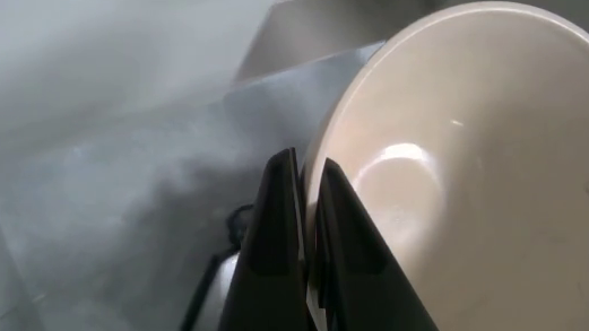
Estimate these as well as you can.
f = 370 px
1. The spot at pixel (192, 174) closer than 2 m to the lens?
yes
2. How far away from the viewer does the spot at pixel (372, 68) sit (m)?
approx. 0.110 m
